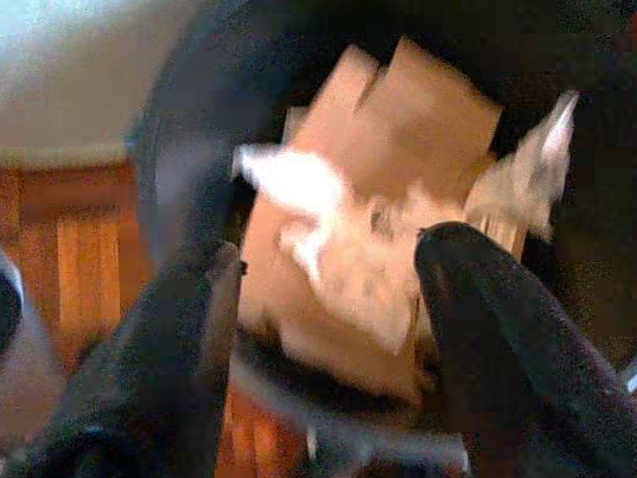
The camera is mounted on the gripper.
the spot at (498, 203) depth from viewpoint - 34.8 centimeters.
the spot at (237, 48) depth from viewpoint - 29.7 centimeters.
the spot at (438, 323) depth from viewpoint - 9.0 centimeters.
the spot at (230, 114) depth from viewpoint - 33.3 centimeters.
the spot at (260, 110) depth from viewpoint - 35.3 centimeters.
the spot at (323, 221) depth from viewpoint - 37.9 centimeters.
